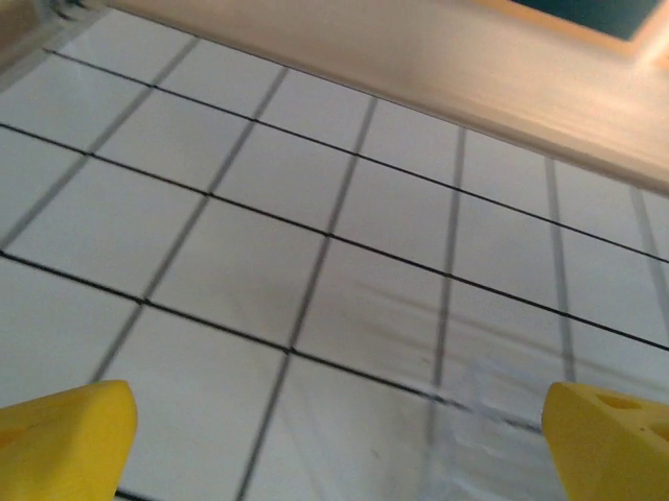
Along the camera's viewing axis, the point at <610, 407> is 7.7 cm out.
Measured in 3D, the distance from the point at <442, 360> to the point at <531, 158> is 26.8 cm.
Weighing the point at <442, 360> against the point at <531, 158> for camera distance, the nearer is the point at <442, 360>.
The Euclidean distance from the point at <610, 407> to the point at <124, 415> measures 9.9 cm.
The estimated depth of the point at <644, 384> from the camera is 30.6 cm.
From the viewpoint, the point at <390, 247> is farther than the point at <124, 415> by approximately 23.9 cm.
